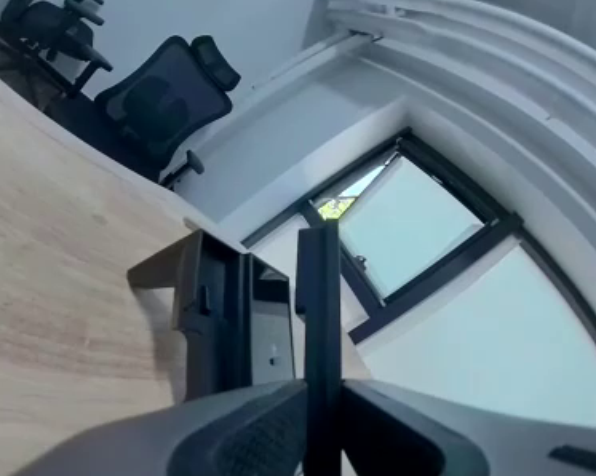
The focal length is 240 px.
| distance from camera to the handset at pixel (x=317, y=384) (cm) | 9.1 |
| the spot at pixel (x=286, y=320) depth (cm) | 21.1 |
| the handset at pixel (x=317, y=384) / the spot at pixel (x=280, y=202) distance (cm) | 141.7 |
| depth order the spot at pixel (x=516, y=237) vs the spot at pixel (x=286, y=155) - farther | spot at pixel (x=286, y=155) |
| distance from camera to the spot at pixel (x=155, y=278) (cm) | 17.1 |
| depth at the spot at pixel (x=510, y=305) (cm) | 85.9 |
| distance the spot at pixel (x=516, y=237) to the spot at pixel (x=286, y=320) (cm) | 131.0 |
